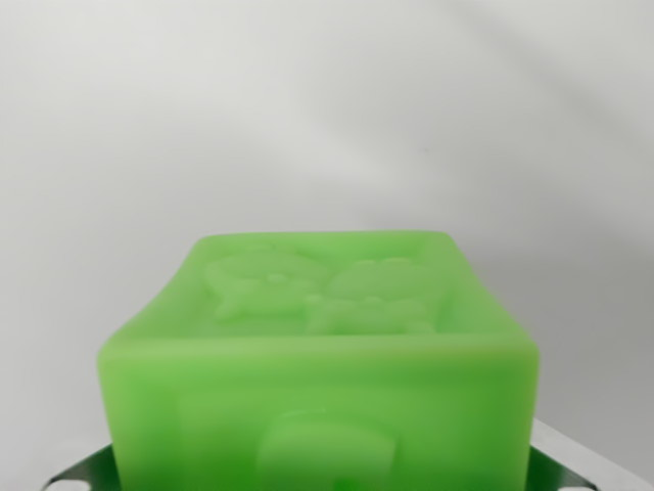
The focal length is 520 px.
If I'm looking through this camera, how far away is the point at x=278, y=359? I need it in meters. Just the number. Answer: 0.069
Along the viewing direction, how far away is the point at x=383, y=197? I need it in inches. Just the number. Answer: 8.1
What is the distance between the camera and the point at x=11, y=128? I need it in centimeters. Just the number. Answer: 19.7
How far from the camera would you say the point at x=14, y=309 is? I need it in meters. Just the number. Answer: 0.217
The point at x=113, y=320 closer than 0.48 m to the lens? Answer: yes
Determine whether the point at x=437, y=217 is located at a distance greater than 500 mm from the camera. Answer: no
